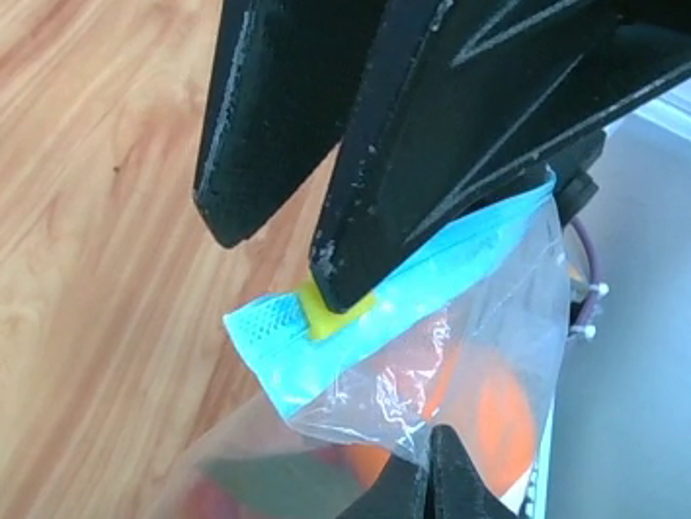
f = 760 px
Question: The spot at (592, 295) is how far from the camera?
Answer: 20.7 inches

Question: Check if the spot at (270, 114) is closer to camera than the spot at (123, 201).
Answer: yes

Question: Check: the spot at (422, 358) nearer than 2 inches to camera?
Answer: no

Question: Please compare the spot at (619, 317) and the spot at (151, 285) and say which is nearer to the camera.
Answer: the spot at (151, 285)

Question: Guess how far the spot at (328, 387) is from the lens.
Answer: 4.6 inches

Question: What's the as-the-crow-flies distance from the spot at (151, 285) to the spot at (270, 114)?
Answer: 13.2 inches

